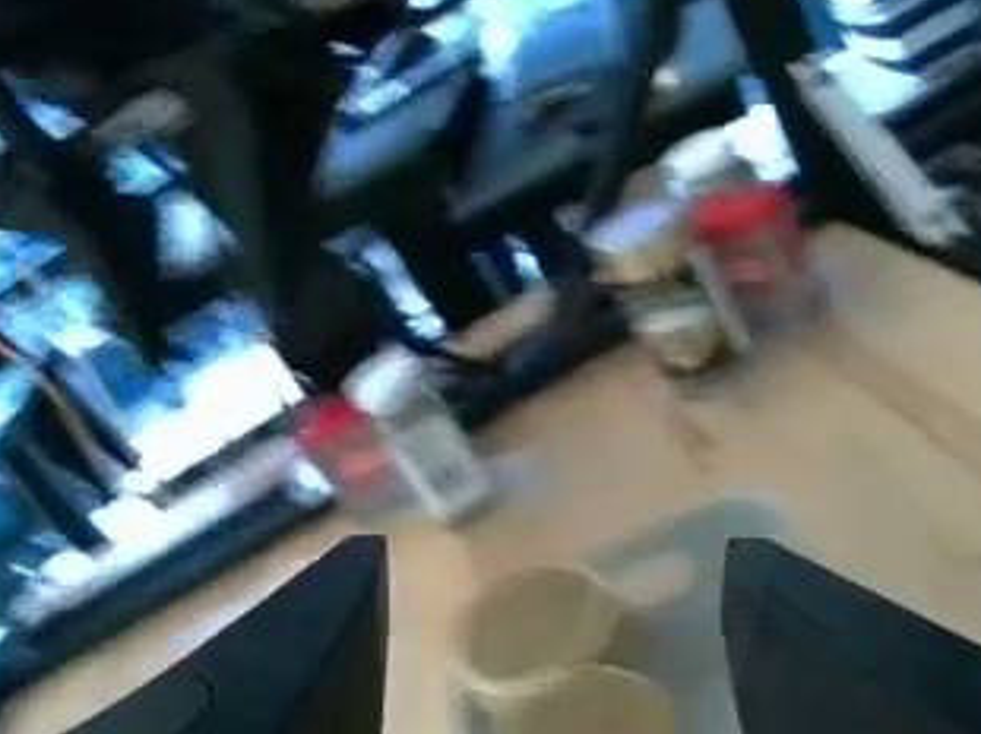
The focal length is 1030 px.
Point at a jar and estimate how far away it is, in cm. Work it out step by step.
Position in the image: (390, 384)
Endpoints: (371, 358), (474, 510)
Apparent span = sqrt((474 - 371)**2 + (510 - 358)**2) = 184 px
Actual span ~ 11.4 cm
Depth = focal length * actual span / apparent span = 1030 * 11.4 / 184 = 63.8 cm
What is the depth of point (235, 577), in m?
0.74
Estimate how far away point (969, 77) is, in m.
0.73
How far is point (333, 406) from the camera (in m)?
0.69
